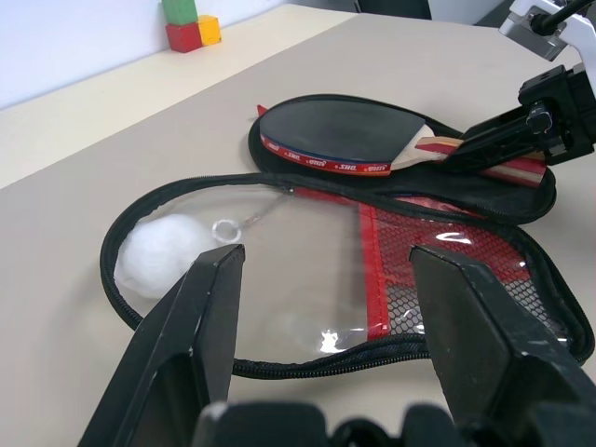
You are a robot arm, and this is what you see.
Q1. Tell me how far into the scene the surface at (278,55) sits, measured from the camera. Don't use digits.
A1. fifty-six centimetres

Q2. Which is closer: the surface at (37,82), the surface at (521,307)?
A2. the surface at (521,307)

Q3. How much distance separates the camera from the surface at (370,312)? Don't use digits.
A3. nineteen centimetres

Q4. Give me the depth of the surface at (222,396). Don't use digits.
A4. seven centimetres

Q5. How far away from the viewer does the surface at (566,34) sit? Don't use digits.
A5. twenty-one centimetres

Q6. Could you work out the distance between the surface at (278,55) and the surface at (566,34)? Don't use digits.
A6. forty-two centimetres

